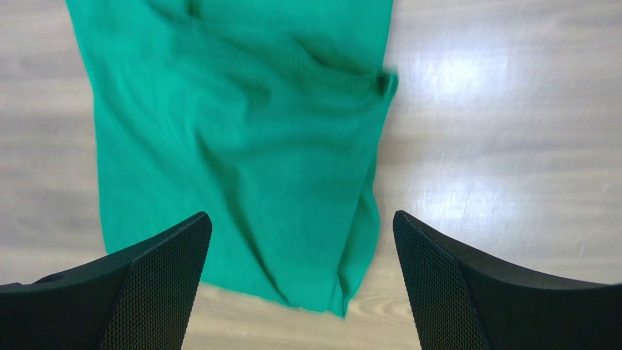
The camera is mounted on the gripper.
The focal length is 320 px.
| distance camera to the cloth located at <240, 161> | 25.2cm |
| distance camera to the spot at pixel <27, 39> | 26.5cm |
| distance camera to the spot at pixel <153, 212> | 27.3cm |
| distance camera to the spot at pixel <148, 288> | 9.4cm |
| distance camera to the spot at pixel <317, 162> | 24.1cm |
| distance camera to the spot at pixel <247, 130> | 24.3cm |
